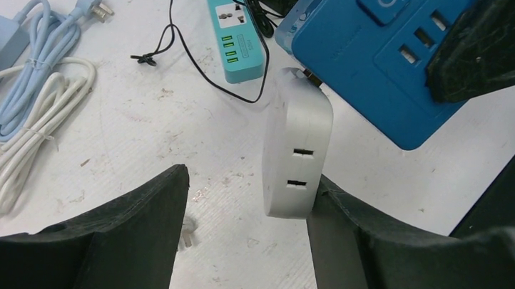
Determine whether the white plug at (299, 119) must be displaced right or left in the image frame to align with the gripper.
left
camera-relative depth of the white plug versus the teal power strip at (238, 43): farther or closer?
closer
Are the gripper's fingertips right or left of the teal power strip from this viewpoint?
right
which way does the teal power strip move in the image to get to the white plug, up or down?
down
